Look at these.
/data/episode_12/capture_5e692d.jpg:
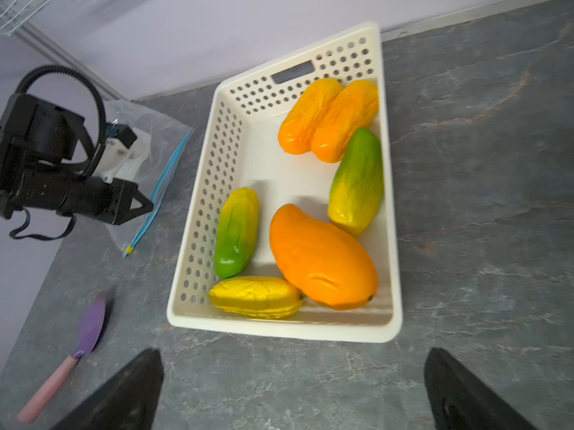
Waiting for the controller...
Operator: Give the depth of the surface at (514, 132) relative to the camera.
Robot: ~290 mm.
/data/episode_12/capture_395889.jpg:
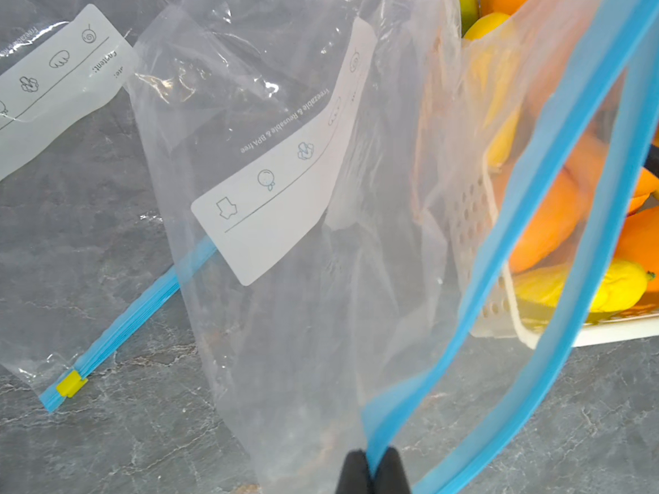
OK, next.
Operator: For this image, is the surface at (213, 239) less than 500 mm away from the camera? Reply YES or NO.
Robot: YES.
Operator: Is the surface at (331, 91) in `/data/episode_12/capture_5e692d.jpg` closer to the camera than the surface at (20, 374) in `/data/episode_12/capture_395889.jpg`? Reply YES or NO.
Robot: NO.
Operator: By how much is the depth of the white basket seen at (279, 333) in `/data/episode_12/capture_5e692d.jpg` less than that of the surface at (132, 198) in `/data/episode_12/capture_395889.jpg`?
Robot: 58 mm.
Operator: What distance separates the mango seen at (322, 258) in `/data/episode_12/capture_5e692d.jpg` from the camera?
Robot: ~271 mm.
